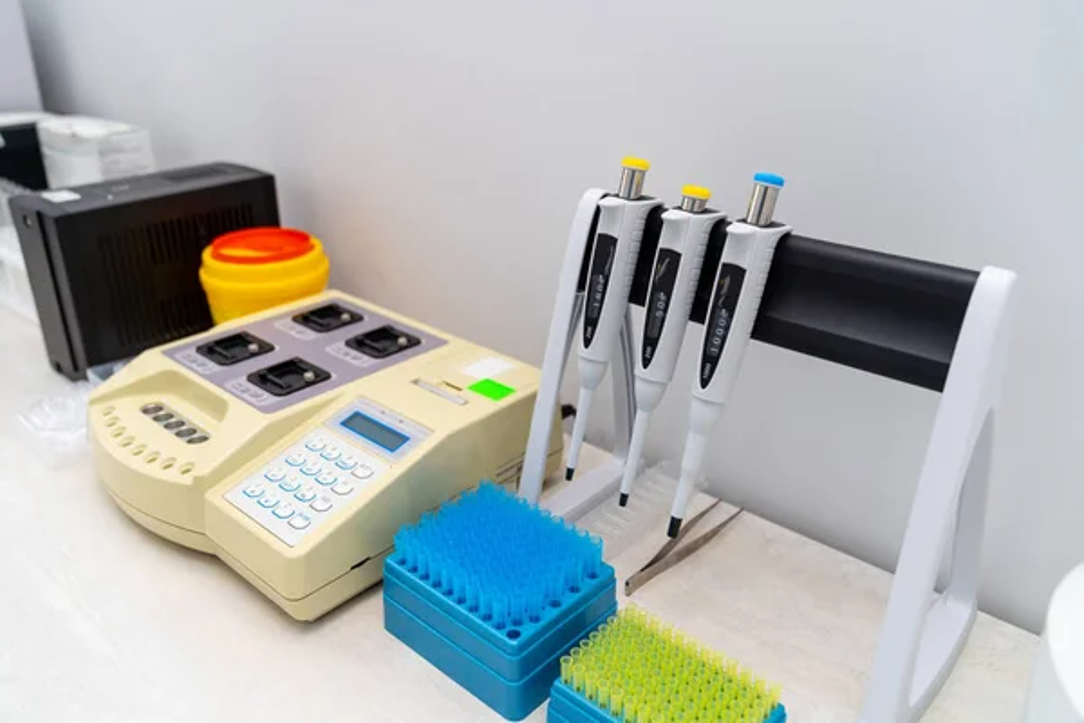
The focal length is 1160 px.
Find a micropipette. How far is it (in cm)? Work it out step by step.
Position in the image: (728, 329)
Endpoints: (671, 535), (772, 174)
Size in the image = √((772 − 671)² + (535 − 174)²) = 375 px
Real size ≈ 22.2 cm
Distance from the camera = focal length × real size ÷ size in the image = 1160 × 22.2 ÷ 375 = 68.7 cm
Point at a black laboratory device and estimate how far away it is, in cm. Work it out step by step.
Position in the image: (130, 257)
Endpoints: (38, 315), (268, 174)
Size in the image = √((268 − 38)² + (315 − 174)²) = 270 px
Real size ≈ 23.2 cm
Distance from the camera = focal length × real size ÷ size in the image = 1160 × 23.2 ÷ 270 = 99.7 cm
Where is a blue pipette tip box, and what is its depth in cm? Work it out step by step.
Position in the image: (495, 595)
Endpoints: (389, 555), (591, 631)
Size in the image = √((591 − 389)² + (631 − 555)²) = 216 px
Real size ≈ 13.1 cm
Distance from the camera = focal length × real size ÷ size in the image = 1160 × 13.1 ÷ 216 = 70.4 cm
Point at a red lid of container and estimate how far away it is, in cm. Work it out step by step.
Position in the image: (261, 246)
Endpoints: (212, 250), (311, 241)
Size in the image = √((311 − 212)² + (250 − 241)²) = 99 px
Real size ≈ 8.8 cm
Distance from the camera = focal length × real size ÷ size in the image = 1160 × 8.8 ÷ 99 = 103.1 cm
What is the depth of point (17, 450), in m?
0.920
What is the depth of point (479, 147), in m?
0.970
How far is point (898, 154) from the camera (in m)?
0.744
